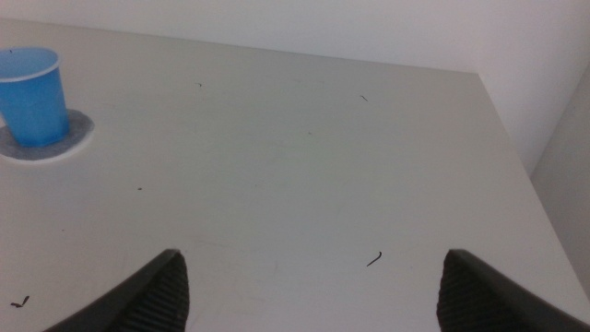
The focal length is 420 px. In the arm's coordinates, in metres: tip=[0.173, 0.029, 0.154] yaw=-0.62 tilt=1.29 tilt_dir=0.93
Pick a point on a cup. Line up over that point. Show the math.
Cup: pixel (33, 97)
Going straight down, the gripper lands: below the image
Error right in the image: about -0.233 m
Error up in the image: about 0.256 m
Image right, in the arm's axes = (cos(yaw), sin(yaw)) = (cos(-0.62), sin(-0.62)) = (0.814, -0.581)
Image up, in the arm's axes = (-sin(yaw), cos(yaw)) = (0.581, 0.814)
Move = error right * image right + error up * image up = -0.233 * (0.814, -0.581) + 0.256 * (0.581, 0.814) = (-0.041, 0.344) m
Target = tip + move = (0.173, 0.029) + (-0.041, 0.344) = (0.132, 0.373) m
Distance to move = sqrt((-0.041)^2 + 0.344^2) = 0.346 m
Lined up before moving (within 0.02 m)? 0.346 >= 0.02, so no
